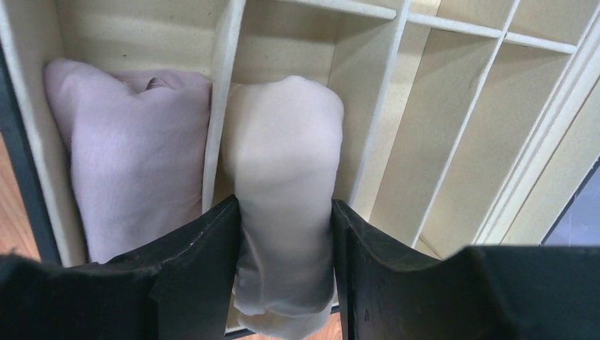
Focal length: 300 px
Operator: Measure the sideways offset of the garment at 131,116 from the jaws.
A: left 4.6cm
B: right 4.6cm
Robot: A: left 4.6cm
